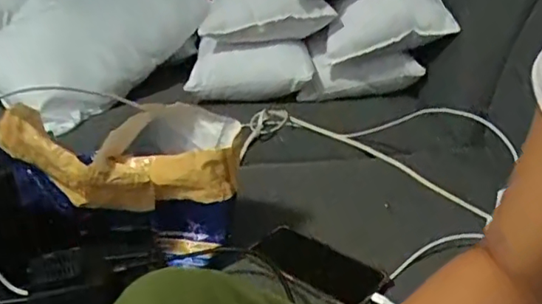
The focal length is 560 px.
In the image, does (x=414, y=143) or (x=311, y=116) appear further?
(x=311, y=116)

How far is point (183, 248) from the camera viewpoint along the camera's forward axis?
67.5 cm

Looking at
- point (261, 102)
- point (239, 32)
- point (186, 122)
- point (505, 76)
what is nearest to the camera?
point (186, 122)

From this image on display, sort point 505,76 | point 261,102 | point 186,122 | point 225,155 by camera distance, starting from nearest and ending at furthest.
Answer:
point 225,155, point 186,122, point 505,76, point 261,102

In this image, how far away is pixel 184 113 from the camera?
0.703 m

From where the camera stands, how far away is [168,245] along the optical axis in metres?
0.688

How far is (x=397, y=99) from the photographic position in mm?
1170

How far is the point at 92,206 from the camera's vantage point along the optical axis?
24.75 inches

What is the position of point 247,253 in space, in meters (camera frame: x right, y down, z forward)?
(-0.028, 0.122, 0.671)

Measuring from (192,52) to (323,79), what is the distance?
324mm

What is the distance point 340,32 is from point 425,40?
0.171 meters

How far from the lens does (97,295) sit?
59.7cm

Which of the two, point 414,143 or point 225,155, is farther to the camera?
point 414,143

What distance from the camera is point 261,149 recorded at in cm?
101.1

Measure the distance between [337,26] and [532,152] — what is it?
31.62 inches

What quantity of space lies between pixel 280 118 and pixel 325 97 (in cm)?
14.1

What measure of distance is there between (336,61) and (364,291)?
535 mm

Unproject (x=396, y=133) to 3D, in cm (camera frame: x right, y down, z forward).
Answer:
(22.6, -3.3, 100.7)

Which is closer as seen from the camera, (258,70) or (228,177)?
(228,177)

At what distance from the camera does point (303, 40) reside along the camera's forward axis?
113.9 centimetres

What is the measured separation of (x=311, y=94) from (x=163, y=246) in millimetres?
565

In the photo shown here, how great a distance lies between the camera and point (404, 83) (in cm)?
116.0

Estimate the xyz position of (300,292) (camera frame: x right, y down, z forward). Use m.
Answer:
(0.034, 0.161, 0.638)
